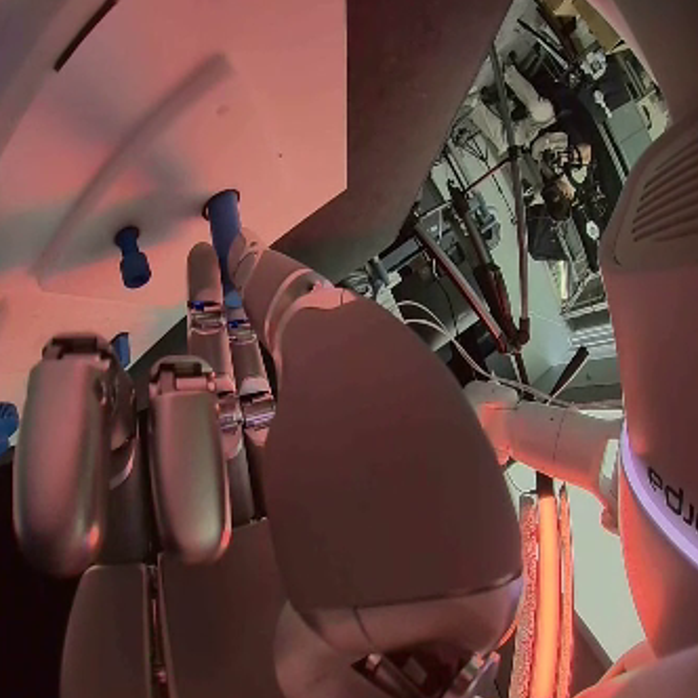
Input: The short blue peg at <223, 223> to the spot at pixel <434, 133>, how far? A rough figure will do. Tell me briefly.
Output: Around 228mm, point to point.
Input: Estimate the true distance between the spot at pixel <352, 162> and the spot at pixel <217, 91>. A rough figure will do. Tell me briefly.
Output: Around 142mm.
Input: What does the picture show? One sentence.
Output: A robotic hand grips a blue peg on a pale board under reddish light, with a cluttered workspace and a person in the background.
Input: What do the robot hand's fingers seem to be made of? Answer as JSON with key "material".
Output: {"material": "metal"}
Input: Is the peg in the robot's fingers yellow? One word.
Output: Blue
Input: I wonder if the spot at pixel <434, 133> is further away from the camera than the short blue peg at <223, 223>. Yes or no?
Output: yes
